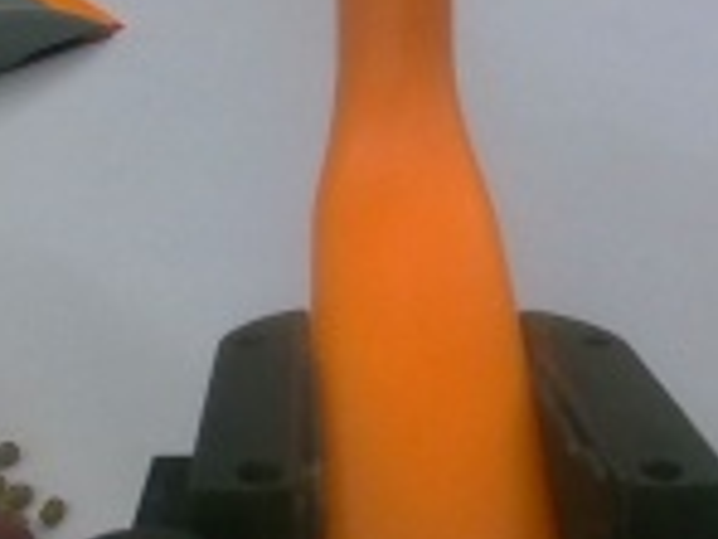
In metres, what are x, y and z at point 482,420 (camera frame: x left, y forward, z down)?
(-0.009, 0.078, 0.011)

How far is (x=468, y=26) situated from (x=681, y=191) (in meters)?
0.101

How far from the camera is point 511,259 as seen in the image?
26.0 cm

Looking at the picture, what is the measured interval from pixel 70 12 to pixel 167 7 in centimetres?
3.3

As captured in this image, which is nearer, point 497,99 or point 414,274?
point 414,274

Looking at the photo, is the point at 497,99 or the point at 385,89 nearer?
the point at 385,89

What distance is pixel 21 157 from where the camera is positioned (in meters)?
0.292

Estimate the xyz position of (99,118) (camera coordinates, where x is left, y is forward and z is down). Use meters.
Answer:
(0.076, 0.307, -0.043)

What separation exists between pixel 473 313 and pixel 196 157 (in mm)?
217

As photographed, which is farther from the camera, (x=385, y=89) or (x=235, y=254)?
(x=235, y=254)

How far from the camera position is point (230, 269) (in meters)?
0.256

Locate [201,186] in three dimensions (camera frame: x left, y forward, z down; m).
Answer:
(0.042, 0.281, -0.022)

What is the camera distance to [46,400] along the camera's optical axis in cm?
22.3

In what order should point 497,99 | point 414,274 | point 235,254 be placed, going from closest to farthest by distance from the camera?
point 414,274 → point 235,254 → point 497,99

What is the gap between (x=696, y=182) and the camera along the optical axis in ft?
0.934

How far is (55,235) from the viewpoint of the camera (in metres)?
0.266

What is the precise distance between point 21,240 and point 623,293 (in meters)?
0.148

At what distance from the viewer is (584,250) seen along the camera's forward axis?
263 millimetres

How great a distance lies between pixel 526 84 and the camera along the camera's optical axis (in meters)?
0.321

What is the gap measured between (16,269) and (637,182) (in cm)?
16.2

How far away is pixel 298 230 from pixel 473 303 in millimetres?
184

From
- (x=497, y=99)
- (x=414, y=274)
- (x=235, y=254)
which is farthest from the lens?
(x=497, y=99)

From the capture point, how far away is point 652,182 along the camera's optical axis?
28.5cm
